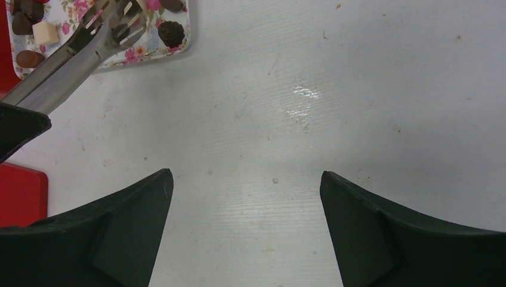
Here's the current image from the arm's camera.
(1) If this photo were printed as a transparency, would the chocolate at (x=171, y=31) appear on the right or left when viewed face-up?
Solution: left
(2) If someone blew on the chocolate at (x=171, y=31) from the side facing away from the middle of the photo, which way would it drift in the image, right or left?
Solution: right
